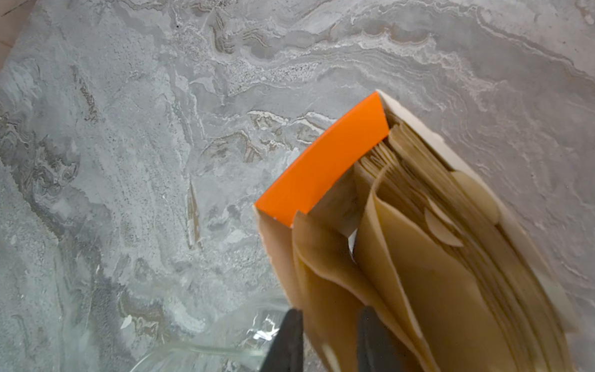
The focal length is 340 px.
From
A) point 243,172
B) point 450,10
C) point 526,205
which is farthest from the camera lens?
point 243,172

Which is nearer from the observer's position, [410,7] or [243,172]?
[410,7]

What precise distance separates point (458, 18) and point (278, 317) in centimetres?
22.0

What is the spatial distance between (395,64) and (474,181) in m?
0.150

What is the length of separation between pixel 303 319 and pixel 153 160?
27.2cm

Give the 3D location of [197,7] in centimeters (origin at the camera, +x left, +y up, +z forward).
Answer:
(10.5, 18.0, 34.7)

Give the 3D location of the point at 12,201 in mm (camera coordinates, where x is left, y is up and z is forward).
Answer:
(334, -12, 438)

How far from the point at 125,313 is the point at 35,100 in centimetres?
34.2

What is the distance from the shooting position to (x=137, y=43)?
15.23 inches

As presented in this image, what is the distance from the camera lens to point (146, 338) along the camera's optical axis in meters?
0.285

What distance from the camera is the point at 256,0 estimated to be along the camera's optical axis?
0.305 m

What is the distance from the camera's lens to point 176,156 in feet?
1.024

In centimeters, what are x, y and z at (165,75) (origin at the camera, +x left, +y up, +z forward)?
(13.4, 10.8, 34.7)

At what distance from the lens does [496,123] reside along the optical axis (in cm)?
18.2

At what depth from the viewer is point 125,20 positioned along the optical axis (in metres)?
0.412

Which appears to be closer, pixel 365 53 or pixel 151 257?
pixel 365 53

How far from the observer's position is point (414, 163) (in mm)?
105

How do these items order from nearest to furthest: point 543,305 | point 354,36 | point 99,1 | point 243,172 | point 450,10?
point 543,305 < point 450,10 < point 354,36 < point 243,172 < point 99,1

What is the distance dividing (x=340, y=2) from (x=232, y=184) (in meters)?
0.162

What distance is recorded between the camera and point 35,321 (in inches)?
14.20

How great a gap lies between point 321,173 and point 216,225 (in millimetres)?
180

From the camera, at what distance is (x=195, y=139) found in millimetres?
305

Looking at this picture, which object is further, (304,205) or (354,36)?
(354,36)
